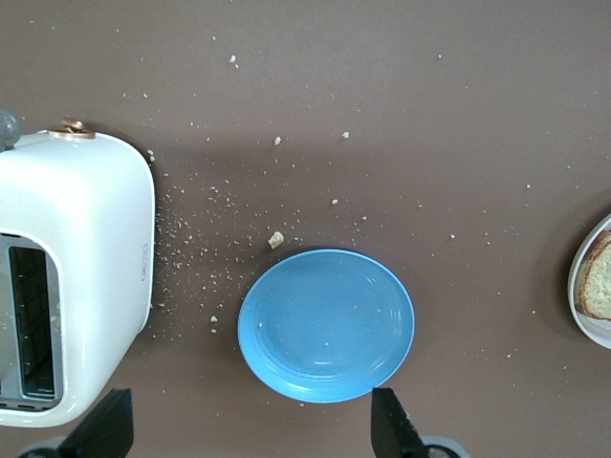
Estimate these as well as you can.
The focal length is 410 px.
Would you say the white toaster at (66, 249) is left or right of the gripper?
left
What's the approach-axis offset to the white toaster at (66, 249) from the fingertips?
approx. 11.8 centimetres
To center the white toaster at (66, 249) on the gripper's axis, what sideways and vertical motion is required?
13.6 centimetres to the left, 4.8 centimetres up
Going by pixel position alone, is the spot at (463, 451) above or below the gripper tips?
below
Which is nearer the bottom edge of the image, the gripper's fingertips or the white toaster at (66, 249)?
the gripper's fingertips
